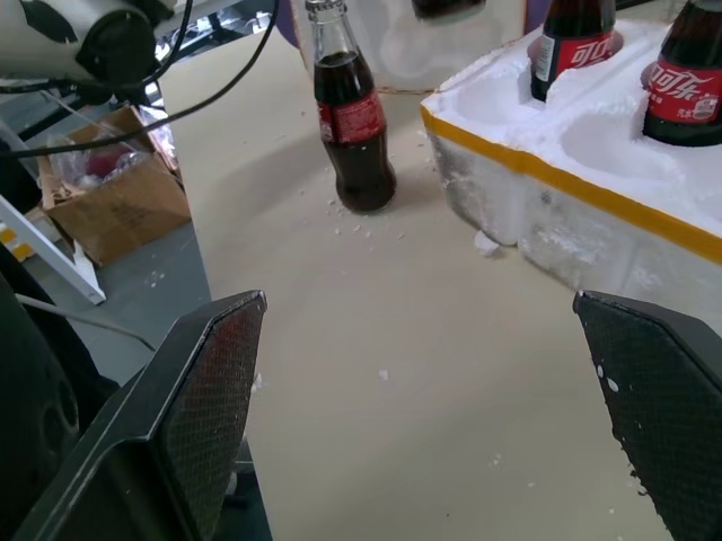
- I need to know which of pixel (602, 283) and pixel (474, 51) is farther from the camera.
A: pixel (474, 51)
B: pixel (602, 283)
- A
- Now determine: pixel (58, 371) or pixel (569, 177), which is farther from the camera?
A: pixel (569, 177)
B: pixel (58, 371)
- B
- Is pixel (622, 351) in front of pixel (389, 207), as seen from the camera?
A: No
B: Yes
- B
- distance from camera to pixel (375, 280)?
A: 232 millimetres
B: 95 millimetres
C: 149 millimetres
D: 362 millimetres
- D
